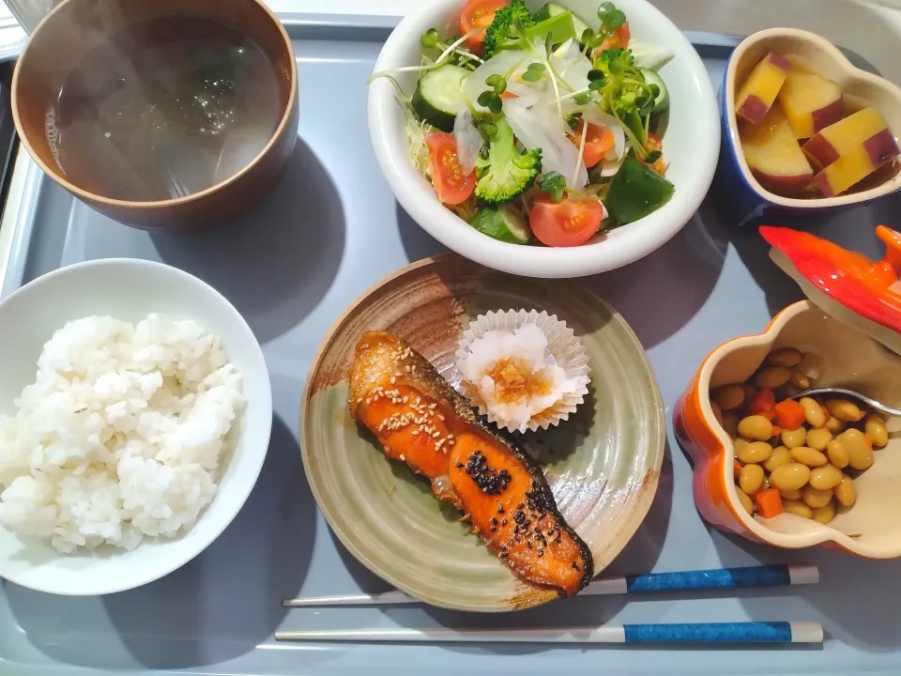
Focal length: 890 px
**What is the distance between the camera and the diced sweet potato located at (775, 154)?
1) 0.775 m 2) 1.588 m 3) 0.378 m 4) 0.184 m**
3

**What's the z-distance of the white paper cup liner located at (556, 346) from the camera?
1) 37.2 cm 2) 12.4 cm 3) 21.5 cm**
1

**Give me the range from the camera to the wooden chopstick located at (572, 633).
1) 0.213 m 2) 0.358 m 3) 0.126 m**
2

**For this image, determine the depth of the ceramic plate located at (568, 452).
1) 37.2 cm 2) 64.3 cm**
1

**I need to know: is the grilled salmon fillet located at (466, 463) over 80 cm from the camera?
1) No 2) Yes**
1

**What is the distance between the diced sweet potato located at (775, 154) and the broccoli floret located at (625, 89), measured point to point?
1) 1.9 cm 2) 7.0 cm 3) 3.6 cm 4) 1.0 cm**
2

